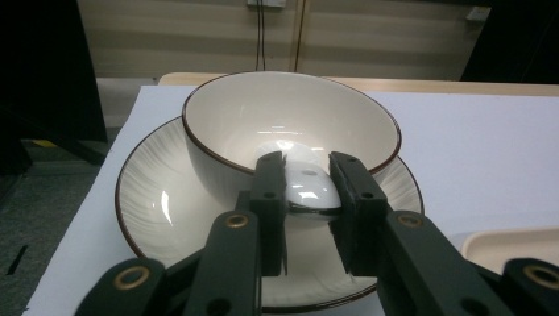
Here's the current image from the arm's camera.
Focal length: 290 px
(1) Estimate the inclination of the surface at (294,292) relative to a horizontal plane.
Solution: 44°
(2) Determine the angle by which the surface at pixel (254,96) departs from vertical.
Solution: 27°
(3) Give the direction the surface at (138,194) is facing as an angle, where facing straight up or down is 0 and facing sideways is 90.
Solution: 55°
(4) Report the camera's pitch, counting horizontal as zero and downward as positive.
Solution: 37°
